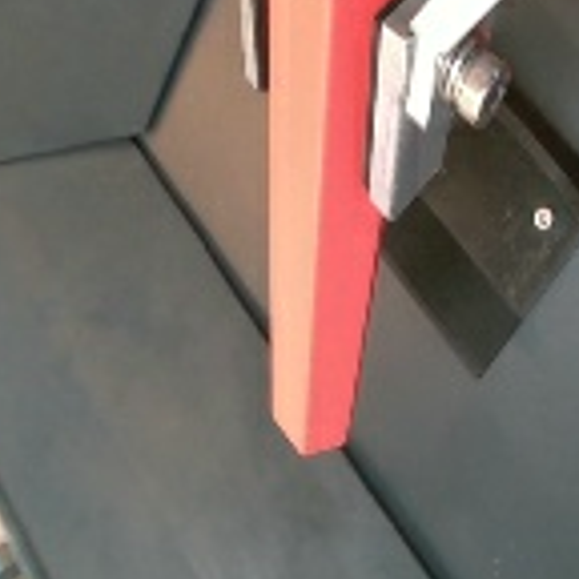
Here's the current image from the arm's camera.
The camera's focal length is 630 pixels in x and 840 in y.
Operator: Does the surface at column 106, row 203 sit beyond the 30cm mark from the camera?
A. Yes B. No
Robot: A
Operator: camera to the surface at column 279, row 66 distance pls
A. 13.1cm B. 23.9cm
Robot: A
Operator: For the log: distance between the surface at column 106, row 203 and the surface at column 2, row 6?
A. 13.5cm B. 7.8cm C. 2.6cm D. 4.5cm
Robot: A
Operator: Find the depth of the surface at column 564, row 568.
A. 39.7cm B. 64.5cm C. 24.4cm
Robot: A
